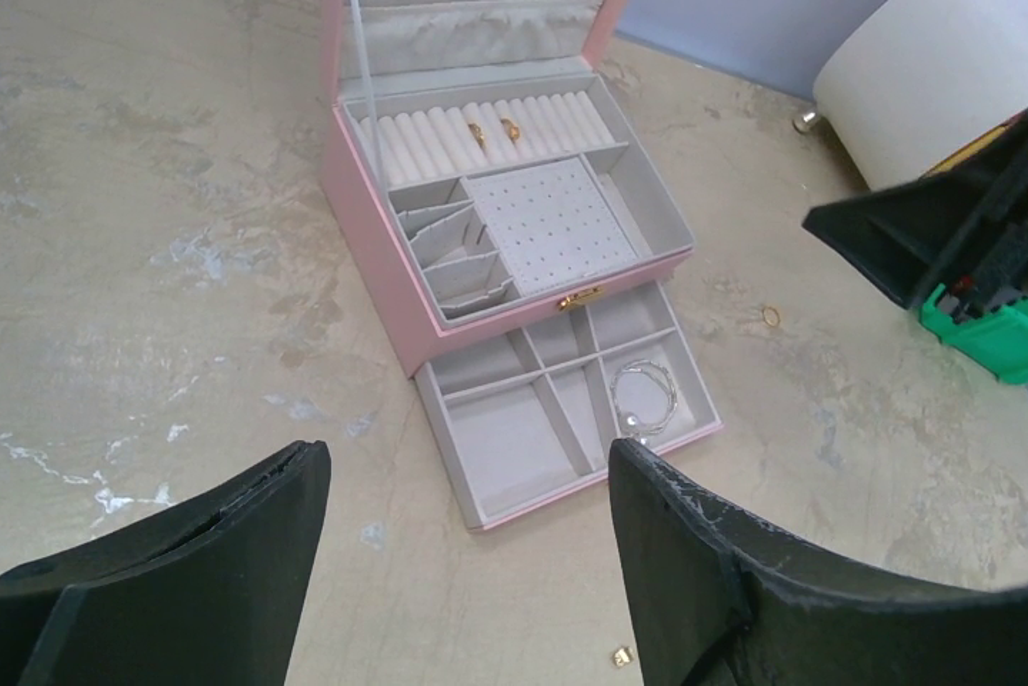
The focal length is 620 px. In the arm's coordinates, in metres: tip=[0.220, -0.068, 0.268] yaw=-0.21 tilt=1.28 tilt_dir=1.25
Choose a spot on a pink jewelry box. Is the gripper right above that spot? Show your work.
Pink jewelry box: pixel (517, 250)
Going straight down, the gripper lands at: (328, 558)
Offset right in the picture ≈ 0.092 m
Offset up in the picture ≈ 0.192 m
Picture right, in the arm's axes = (cos(yaw), sin(yaw)) = (cos(-0.21), sin(-0.21)) = (0.978, -0.208)
Picture up, in the arm's axes = (-sin(yaw), cos(yaw)) = (0.208, 0.978)
Move = offset right × picture right + offset up × picture up = 0.092 × (0.978, -0.208) + 0.192 × (0.208, 0.978) = (0.130, 0.169) m
New position = tip + move = (0.220, -0.068) + (0.130, 0.169) = (0.350, 0.101) m
Length of the move = √(0.130² + 0.169²) = 0.213 m
Lined up (within 0.02 m)? 0.213 ≥ 0.02, so no
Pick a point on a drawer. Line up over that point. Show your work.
Drawer: pixel (517, 392)
Going straight down, the gripper lands at: (328, 558)
Offset right in the picture ≈ 0.121 m
Offset up in the picture ≈ 0.120 m
Picture right, in the arm's axes = (cos(yaw), sin(yaw)) = (cos(-0.21), sin(-0.21)) = (0.978, -0.208)
Picture up, in the arm's axes = (-sin(yaw), cos(yaw)) = (0.208, 0.978)
Move = offset right × picture right + offset up × picture up = 0.121 × (0.978, -0.208) + 0.120 × (0.208, 0.978) = (0.143, 0.092) m
New position = tip + move = (0.220, -0.068) + (0.143, 0.092) = (0.363, 0.024) m
Length of the move = √(0.143² + 0.092²) = 0.170 m
Lined up before the move (within 0.02 m)? 0.170 ≥ 0.02, so no
